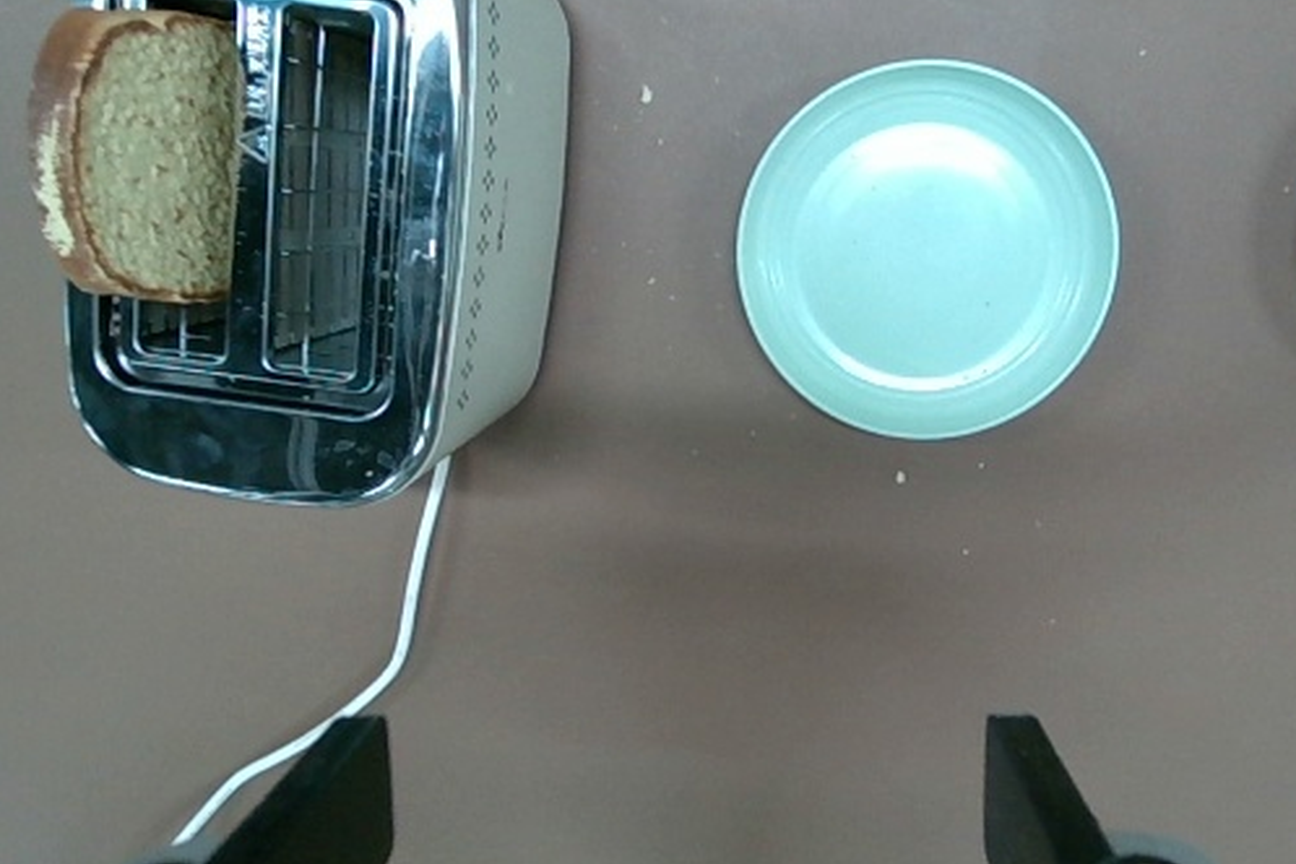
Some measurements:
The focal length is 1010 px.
Question: the mint-green plate located at (930, 214) how wide
In centimeters, please. A rough figure will do.
Answer: 20 cm

Question: In this image, which is closer: the toaster located at (373, 337) or the mint-green plate located at (930, 214)?
Answer: the toaster

